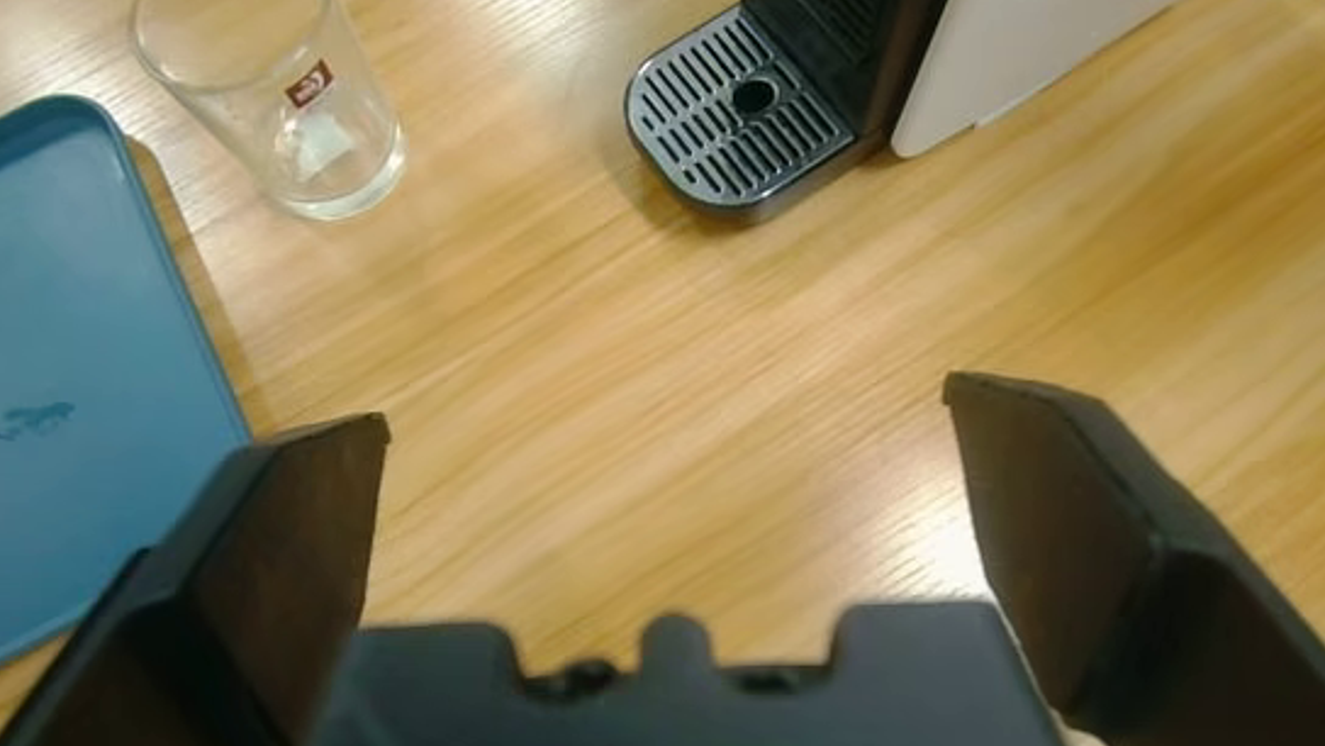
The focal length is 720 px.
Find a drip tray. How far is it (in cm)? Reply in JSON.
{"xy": [731, 123], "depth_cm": 30.4}
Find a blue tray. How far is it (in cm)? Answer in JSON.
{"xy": [49, 408], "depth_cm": 30.7}
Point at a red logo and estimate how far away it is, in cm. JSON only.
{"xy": [320, 79], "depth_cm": 25.8}
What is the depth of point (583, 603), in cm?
28.6
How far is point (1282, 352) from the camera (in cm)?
30.1
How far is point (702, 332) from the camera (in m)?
0.310
